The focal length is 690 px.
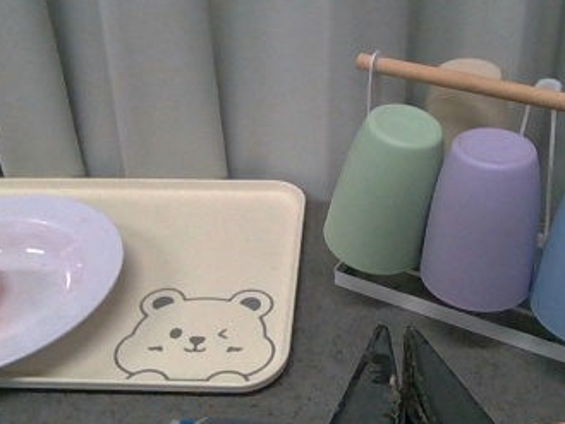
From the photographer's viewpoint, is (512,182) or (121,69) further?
(121,69)

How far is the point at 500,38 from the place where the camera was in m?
0.58

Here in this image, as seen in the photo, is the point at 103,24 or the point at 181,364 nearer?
the point at 181,364

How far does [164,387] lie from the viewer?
0.47 metres

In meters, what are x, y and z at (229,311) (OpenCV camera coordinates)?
(-0.041, 0.078, 0.543)

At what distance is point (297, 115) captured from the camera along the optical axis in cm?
64.2

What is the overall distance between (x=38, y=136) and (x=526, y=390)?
0.50 m

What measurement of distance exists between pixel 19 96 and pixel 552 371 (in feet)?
1.69

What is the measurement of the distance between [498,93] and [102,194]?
40.7 cm

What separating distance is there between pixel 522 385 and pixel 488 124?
195 millimetres

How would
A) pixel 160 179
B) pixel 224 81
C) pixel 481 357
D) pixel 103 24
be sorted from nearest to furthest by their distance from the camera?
pixel 481 357 < pixel 103 24 < pixel 224 81 < pixel 160 179

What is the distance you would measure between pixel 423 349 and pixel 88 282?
0.49 m

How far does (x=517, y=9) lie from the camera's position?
0.56 metres

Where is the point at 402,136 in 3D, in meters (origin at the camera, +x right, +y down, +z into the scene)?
(0.079, -0.050, 0.446)

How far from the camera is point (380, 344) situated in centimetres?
9.5

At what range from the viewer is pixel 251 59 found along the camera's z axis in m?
0.63

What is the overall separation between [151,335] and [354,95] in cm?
26.9

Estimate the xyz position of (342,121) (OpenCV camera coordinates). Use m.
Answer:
(0.056, -0.084, 0.626)

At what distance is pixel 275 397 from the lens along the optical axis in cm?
47.1

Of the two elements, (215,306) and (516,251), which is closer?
(516,251)

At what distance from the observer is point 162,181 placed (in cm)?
70.2

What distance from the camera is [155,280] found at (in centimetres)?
58.2

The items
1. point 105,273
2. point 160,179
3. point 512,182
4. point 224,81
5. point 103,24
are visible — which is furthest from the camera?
point 160,179
